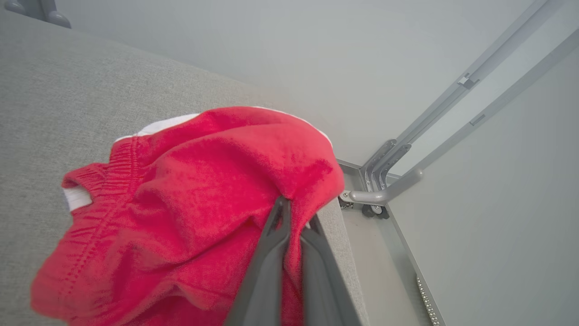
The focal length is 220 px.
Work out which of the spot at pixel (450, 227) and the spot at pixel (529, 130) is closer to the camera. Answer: the spot at pixel (529, 130)
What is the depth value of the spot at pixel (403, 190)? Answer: approx. 70.0 cm
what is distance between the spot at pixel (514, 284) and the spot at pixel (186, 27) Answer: approx. 89.4 cm
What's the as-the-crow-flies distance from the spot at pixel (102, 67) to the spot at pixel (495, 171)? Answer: approx. 72.4 cm
